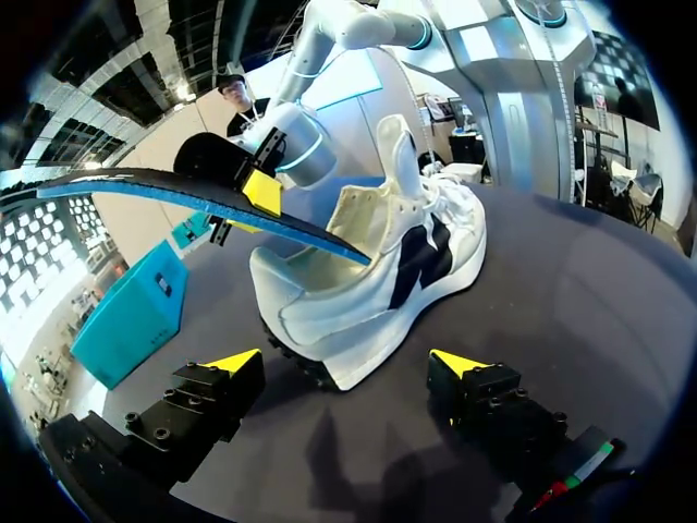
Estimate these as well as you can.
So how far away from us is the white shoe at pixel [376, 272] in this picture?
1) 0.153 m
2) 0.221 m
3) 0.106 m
1) 0.153 m

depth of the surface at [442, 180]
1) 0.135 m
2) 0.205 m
2) 0.205 m

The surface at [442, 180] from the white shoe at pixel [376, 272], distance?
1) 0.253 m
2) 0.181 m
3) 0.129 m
3) 0.129 m

